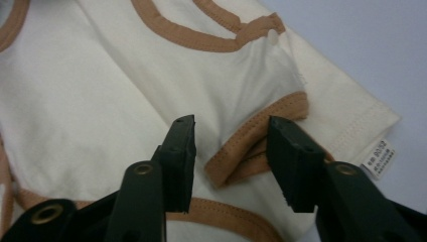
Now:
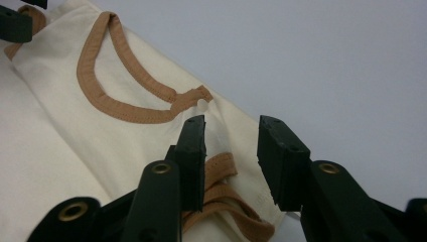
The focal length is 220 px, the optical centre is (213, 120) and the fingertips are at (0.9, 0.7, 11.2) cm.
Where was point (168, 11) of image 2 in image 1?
out of view
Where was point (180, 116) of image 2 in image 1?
[249, 46]
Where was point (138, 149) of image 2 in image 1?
[199, 80]
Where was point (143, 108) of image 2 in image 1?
[204, 34]
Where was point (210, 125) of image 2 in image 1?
[281, 60]
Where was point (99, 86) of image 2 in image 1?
[153, 5]
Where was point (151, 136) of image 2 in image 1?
[214, 66]
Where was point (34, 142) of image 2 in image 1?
[86, 62]
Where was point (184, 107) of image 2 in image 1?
[254, 36]
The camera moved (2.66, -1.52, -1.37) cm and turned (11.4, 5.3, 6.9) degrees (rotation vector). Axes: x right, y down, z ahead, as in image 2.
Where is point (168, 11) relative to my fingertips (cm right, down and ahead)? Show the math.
In image 1: out of view, so can't triangulate
Depth by eye ~ 22.9 cm
Right of the camera = (x - centre x) * depth / focal length = (168 - 213) * 22.9 / 220 = -4.7 cm
Down from the camera = (y - centre y) * depth / focal length = (11 - 120) * 22.9 / 220 = -11.3 cm
From the fingertips = (right, down, depth) - fingertips = (-4.7, -11.3, 22.9) - (0.9, 0.7, 11.2) = (-5.6, -12.0, 11.7) cm
Would the fingertips close on that exact spot? no
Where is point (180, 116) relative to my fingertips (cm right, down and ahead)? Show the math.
In image 1: (249, 46)
Lens distortion: small
With the camera's turn undone = (249, 46) rotated by (-11.4, -5.3, -6.9) degrees = (221, 90)
Parallax in x = 221 - 180 = 41 px
Pixels from centre = 221 - 213 = 8 px
Depth = (focal length * move right - pixels from centre * move ahead) / parallax = (220 * 2.66 - 8 * (-1.37)) / 41 = (585.2 - (-10.96)) / 41 = 596.16 / 41 = 14.5 cm
Right of the camera = (x - centre x) * depth / focal length = (180 - 213) * 14.5 / 220 = -2.2 cm
Down from the camera = (y - centre y) * depth / focal length = (116 - 120) * 14.5 / 220 = -0.3 cm
From the fingertips = (right, down, depth) - fingertips = (-2.2, -0.3, 14.5) - (0.9, 0.7, 11.2) = (-3.1, -1.0, 3.3) cm
Would the fingertips close on that exact spot? no
